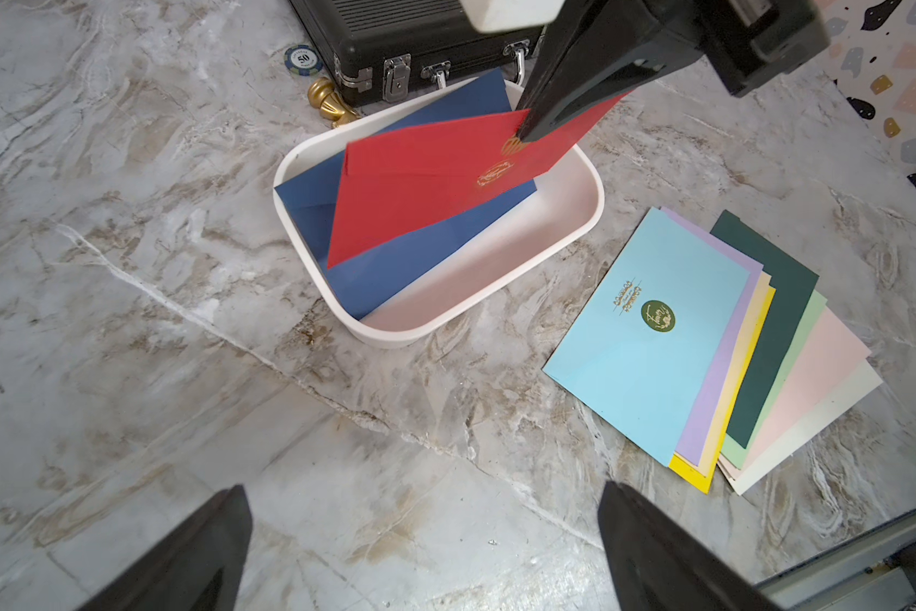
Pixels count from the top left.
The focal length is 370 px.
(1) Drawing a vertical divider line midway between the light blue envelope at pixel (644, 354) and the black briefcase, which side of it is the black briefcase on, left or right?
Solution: Left
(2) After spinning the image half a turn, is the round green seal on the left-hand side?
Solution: Yes
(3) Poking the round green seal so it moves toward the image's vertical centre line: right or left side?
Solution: Right
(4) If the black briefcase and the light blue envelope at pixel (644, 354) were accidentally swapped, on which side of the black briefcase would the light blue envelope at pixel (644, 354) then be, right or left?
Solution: Left
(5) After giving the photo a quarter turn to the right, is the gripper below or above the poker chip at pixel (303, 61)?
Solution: Below
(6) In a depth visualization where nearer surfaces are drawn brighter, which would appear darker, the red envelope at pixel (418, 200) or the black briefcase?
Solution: The black briefcase
